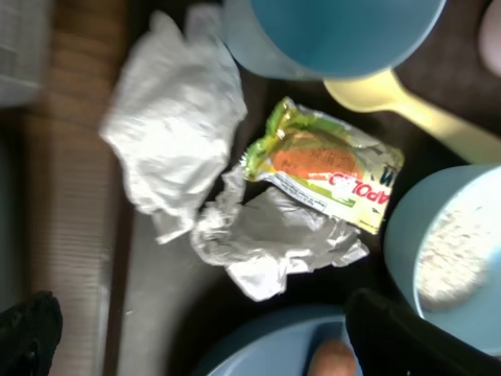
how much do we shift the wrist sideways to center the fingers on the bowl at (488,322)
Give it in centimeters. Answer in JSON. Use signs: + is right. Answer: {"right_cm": 19.0}
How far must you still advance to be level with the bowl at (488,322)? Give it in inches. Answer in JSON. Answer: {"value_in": 3.5}
